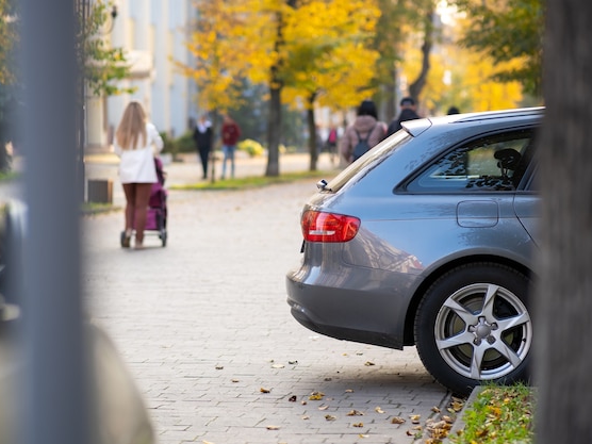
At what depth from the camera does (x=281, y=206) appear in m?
25.2

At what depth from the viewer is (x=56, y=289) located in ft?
8.53

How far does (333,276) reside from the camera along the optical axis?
23.8ft

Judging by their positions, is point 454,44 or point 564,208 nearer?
point 564,208

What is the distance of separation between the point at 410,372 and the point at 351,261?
4.15ft

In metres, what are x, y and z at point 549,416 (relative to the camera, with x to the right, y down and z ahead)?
(0.60, 0.46, 3.05)

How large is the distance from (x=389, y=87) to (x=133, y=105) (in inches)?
1519

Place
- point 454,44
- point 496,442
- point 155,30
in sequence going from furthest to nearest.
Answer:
point 155,30, point 454,44, point 496,442

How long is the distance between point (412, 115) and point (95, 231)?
15282 millimetres

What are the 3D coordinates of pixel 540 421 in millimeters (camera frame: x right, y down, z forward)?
(586, 477, 3098)

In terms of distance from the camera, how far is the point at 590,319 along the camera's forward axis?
298cm

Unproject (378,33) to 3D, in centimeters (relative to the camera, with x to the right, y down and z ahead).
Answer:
(302, -690, 4736)

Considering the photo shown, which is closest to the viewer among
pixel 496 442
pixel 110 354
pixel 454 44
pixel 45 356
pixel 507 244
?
pixel 45 356

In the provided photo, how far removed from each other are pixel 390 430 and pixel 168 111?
65614mm

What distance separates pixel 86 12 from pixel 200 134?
33.9 meters

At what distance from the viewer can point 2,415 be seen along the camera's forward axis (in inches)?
128

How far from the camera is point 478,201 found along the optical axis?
23.6 feet

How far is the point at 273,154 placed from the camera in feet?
128

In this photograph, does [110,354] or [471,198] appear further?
[471,198]

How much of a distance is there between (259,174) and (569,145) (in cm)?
3927

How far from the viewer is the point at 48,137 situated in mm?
2578

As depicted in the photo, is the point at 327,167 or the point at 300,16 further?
the point at 327,167

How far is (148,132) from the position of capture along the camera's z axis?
619 inches
